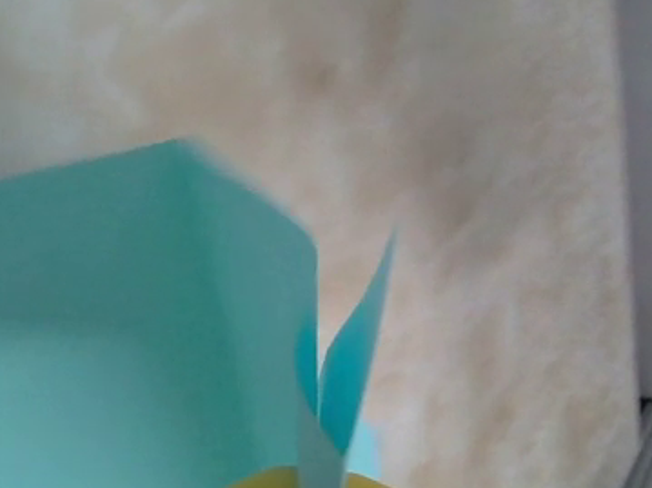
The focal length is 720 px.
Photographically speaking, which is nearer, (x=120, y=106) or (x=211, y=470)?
(x=120, y=106)

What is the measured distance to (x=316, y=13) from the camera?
23.7 centimetres

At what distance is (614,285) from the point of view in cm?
54.5

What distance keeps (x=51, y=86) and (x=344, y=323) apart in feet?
0.378

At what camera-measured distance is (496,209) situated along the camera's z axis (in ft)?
1.181

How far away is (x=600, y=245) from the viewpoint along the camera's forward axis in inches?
20.13

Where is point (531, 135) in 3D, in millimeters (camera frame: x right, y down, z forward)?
(113, -60, 397)

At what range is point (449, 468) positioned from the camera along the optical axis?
1.053 feet

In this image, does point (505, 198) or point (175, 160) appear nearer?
point (175, 160)

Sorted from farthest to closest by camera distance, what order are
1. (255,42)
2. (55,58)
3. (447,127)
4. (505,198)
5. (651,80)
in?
(651,80) → (505,198) → (447,127) → (255,42) → (55,58)

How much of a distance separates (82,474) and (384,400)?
13.7 cm

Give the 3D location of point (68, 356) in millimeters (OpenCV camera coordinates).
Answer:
(-58, 25, 159)

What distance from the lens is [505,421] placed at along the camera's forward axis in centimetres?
37.3

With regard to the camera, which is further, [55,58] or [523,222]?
[523,222]

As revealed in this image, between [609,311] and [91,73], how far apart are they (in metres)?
0.460

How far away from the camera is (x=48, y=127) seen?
15.7cm

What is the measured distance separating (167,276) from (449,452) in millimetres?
188

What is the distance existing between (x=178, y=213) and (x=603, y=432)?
1.452ft

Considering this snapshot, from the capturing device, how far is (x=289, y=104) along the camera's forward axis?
22.6 cm

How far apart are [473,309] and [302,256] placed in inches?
5.35

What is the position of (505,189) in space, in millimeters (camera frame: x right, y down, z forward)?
(92, -28, 369)

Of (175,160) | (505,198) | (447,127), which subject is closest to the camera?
(175,160)

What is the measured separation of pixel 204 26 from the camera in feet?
0.642
